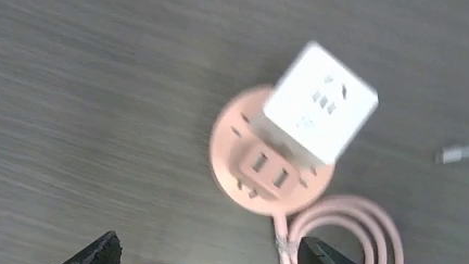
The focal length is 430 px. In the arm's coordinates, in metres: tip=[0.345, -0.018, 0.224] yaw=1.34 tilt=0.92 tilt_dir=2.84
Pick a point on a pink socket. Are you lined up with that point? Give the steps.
Pink socket: at (254, 174)
Spot straight below the gripper: (193, 224)
Error right in the picture ≈ 0.039 m
Error up in the picture ≈ 0.036 m
Picture right, in the arm's axes = (cos(yaw), sin(yaw)) = (cos(1.34), sin(1.34)) = (0.229, 0.973)
Picture up, in the arm's axes = (-sin(yaw), cos(yaw)) = (-0.973, 0.229)
Move = error right × picture right + error up × picture up = 0.039 × (0.229, 0.973) + 0.036 × (-0.973, 0.229) = (-0.026, 0.046) m
Goal = tip + move = (0.345, -0.018) + (-0.026, 0.046) = (0.319, 0.028) m
Length of the move = √((-0.026)² + 0.046²) = 0.053 m
Lined up (within 0.02 m)? 0.053 ≥ 0.02, so no
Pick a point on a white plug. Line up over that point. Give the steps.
White plug: at (321, 103)
Spot straight below the gripper: (193, 224)
Error right in the picture ≈ 0.081 m
Error up in the picture ≈ 0.081 m
Picture right, in the arm's axes = (cos(yaw), sin(yaw)) = (cos(1.34), sin(1.34)) = (0.229, 0.973)
Picture up, in the arm's axes = (-sin(yaw), cos(yaw)) = (-0.973, 0.229)
Move = error right × picture right + error up × picture up = 0.081 × (0.229, 0.973) + 0.081 × (-0.973, 0.229) = (-0.060, 0.097) m
Goal = tip + move = (0.345, -0.018) + (-0.060, 0.097) = (0.285, 0.079) m
Length of the move = √((-0.060)² + 0.097²) = 0.114 m
Lined up to begin with (within 0.02 m)? 0.114 ≥ 0.02, so no
